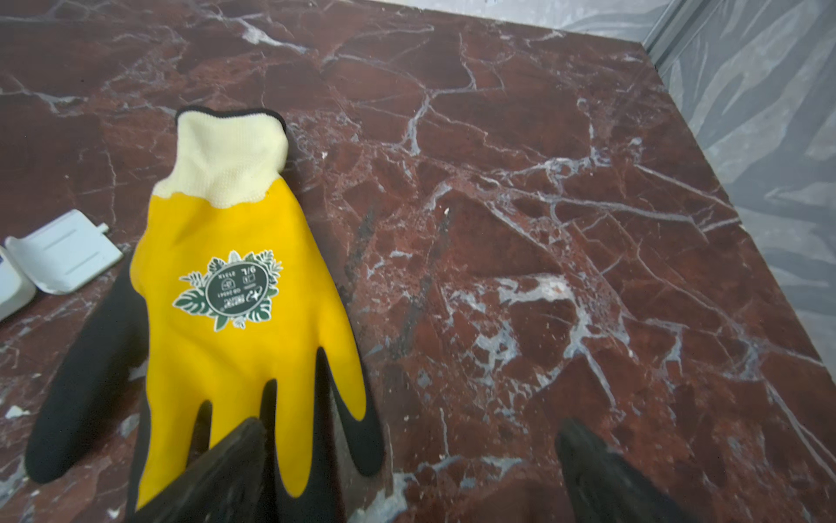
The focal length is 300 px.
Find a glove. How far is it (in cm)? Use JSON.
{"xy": [235, 317], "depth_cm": 13.7}
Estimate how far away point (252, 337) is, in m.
0.134
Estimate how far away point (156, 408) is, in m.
0.115
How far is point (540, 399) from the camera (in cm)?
16.3
